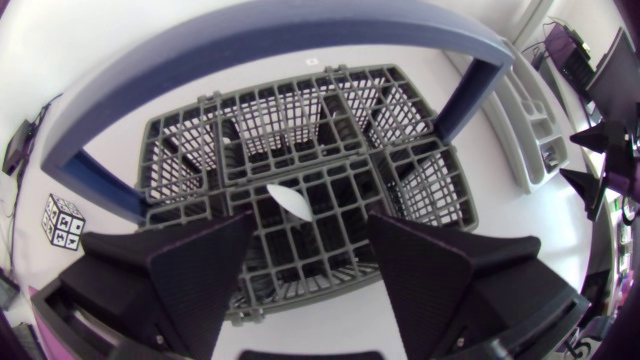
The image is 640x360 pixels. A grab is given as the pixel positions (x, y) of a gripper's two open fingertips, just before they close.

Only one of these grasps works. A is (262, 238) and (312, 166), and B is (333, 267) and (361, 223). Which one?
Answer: A

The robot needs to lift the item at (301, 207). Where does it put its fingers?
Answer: [[277, 232], [310, 179]]

